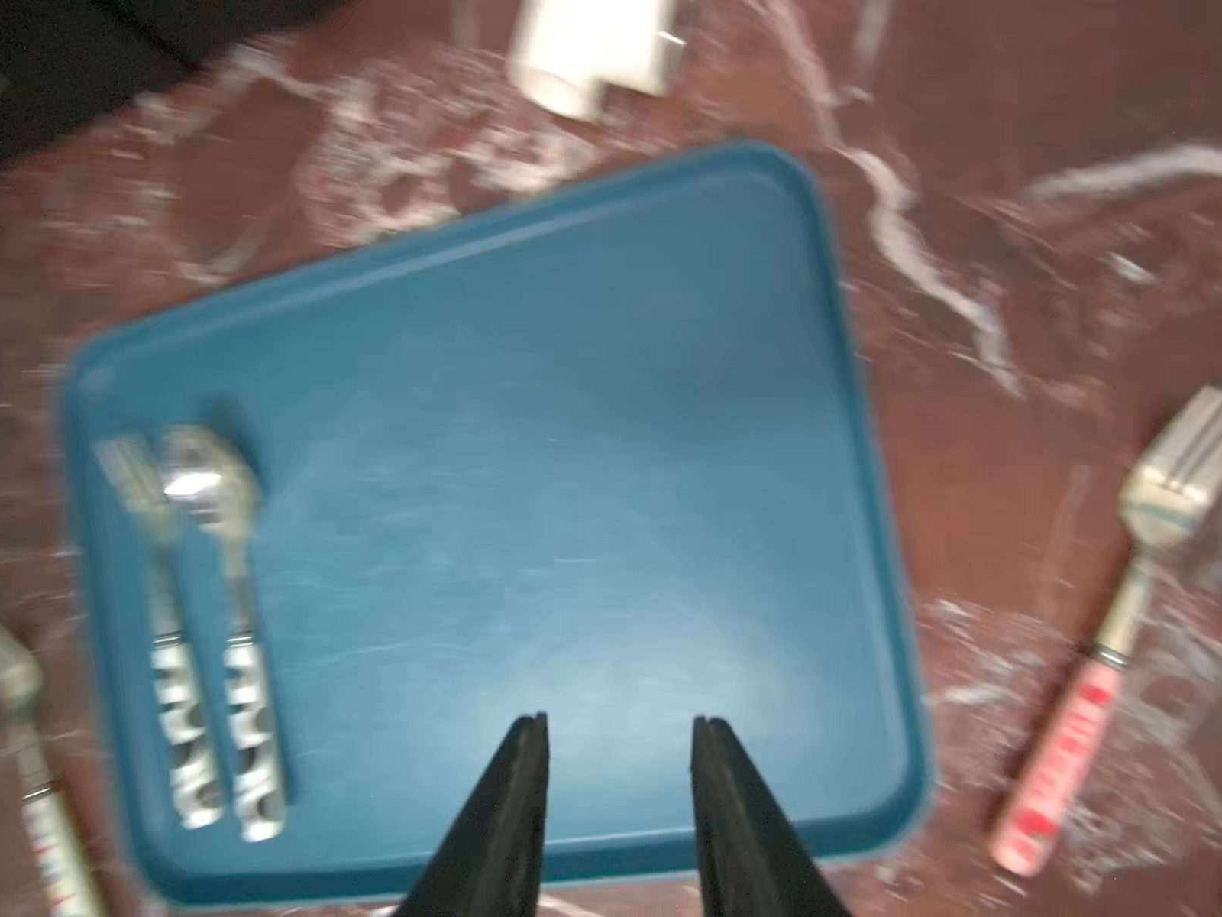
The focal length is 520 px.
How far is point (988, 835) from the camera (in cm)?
20.7
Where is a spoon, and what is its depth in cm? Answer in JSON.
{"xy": [211, 485], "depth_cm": 23.6}
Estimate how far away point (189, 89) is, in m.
0.267
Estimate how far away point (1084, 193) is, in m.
0.201
